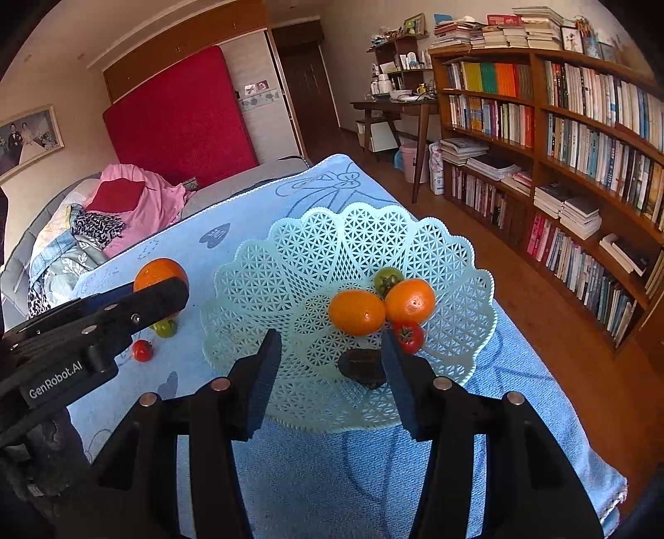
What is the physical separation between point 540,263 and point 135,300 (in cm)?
152.8

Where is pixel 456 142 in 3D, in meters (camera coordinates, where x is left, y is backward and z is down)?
(-0.830, -1.353, -0.842)

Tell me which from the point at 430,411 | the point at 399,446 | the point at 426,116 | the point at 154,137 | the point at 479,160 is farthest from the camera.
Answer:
the point at 154,137

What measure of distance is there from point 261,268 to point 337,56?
474.9cm

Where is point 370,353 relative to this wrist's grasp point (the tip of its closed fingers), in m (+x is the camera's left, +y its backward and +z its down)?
(-0.026, -0.029, 0.016)

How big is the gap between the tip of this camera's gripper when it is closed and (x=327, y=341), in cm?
7.9

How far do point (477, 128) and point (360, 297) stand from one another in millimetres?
1599

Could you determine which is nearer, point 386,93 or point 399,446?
point 399,446

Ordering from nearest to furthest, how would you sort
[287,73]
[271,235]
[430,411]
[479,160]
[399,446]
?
[430,411] < [399,446] < [271,235] < [479,160] < [287,73]

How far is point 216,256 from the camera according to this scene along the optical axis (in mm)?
357

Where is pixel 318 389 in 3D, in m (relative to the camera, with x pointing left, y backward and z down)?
(0.007, -0.166, 0.082)

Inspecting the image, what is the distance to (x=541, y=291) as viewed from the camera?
937 millimetres

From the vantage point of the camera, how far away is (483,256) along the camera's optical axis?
1219 mm

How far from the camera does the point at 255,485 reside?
0.128 metres

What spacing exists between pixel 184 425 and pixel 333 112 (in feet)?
19.143

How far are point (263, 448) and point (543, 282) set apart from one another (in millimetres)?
1417

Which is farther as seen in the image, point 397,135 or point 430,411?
point 397,135

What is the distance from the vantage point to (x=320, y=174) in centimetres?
48.8

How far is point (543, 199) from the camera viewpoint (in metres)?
0.851

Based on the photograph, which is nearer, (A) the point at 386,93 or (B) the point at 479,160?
(B) the point at 479,160

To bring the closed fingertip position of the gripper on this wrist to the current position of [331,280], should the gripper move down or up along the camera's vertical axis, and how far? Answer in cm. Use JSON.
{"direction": "up", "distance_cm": 2.8}

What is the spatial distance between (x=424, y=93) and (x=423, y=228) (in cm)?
188.6

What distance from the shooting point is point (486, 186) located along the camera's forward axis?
131.9cm

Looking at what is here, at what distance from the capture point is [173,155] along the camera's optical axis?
2.472 meters

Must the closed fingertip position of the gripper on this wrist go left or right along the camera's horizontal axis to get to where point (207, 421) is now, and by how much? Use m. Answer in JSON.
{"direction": "left", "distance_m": 0.036}

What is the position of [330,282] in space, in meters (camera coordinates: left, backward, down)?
(-0.001, -0.261, 0.011)

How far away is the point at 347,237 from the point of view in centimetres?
26.9
